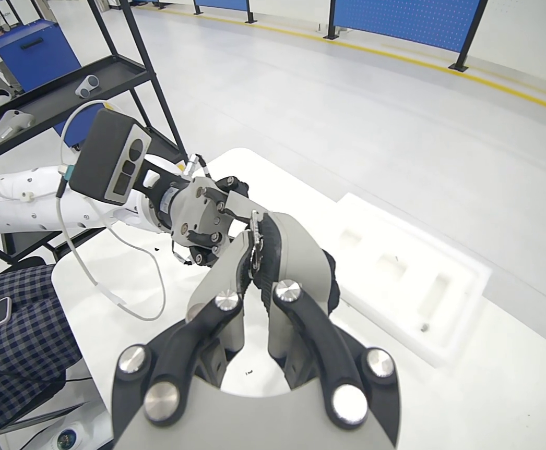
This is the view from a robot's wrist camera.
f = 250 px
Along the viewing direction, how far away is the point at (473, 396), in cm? Looks like 36.0 cm.
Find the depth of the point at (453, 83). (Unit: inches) I'd estimate 90.2 in.
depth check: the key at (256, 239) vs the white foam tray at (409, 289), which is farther The white foam tray is farther.
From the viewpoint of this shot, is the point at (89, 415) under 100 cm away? yes
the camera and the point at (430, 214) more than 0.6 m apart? yes
